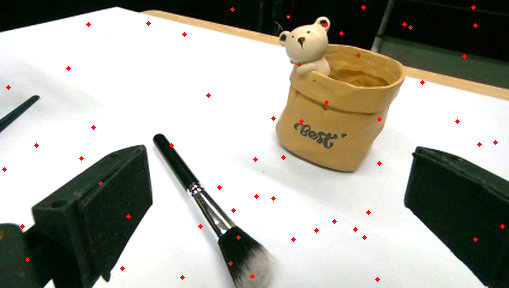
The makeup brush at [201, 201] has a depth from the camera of 17 cm.
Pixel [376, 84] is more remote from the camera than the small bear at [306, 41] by 4 cm.
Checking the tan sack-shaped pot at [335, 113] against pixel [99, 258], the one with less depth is pixel [99, 258].
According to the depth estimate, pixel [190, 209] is 18 cm from the camera.
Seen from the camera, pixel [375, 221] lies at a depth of 18 cm.
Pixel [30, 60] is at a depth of 36 cm.
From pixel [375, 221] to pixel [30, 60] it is 46 cm.
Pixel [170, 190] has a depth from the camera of 19 cm.
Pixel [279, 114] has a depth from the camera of 27 cm.
